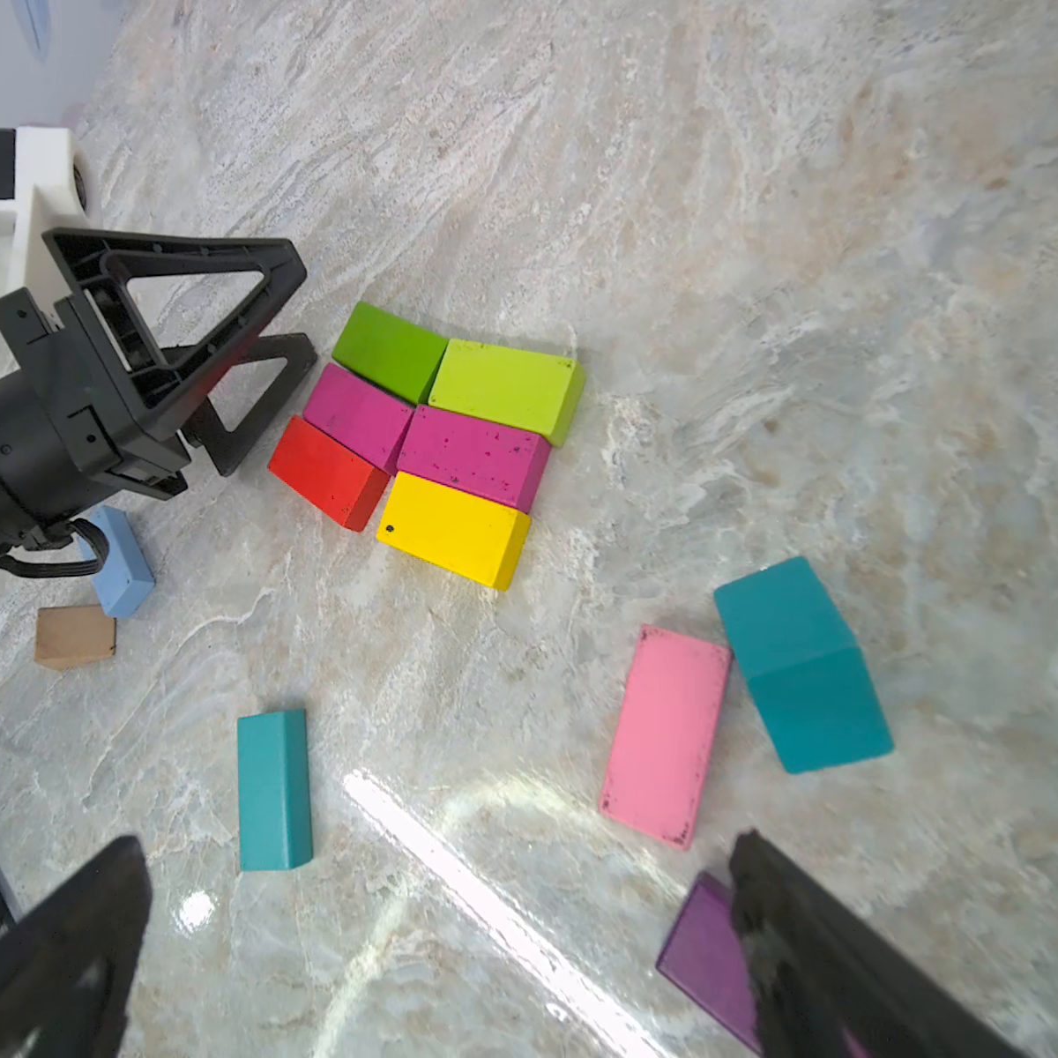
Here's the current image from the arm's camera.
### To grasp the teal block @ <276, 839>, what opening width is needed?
I'd estimate 3.1 centimetres.

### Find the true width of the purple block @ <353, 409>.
That'd be about 2.9 centimetres.

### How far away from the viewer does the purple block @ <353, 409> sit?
The purple block @ <353, 409> sits about 27.9 centimetres away.

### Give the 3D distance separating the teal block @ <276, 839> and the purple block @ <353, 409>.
Looks like 17.9 centimetres.

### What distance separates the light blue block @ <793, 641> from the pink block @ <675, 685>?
About 3.7 centimetres apart.

